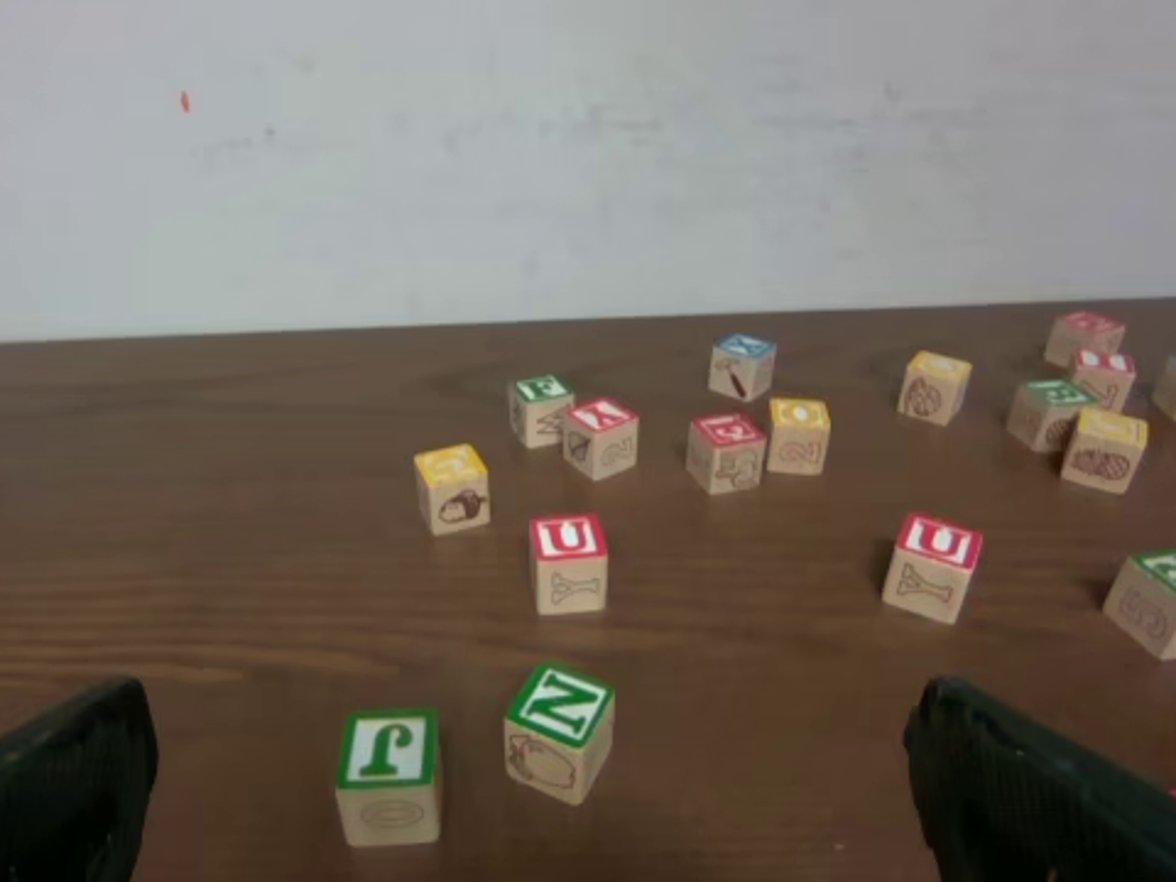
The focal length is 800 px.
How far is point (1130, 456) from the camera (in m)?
0.397
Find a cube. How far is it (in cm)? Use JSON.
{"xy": [1172, 603], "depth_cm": 30.5}
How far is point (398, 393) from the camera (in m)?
0.523
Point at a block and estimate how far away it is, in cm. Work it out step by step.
Location: (557, 743)
Endpoints: (535, 786), (583, 674)
Apparent size = √((583 − 535)² + (786 − 674)²) = 122 px
Real size ≈ 4.0 cm
Depth = focal length × real size / apparent size = 800 × 4.0 / 122 = 26.2 cm
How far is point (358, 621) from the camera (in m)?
0.344
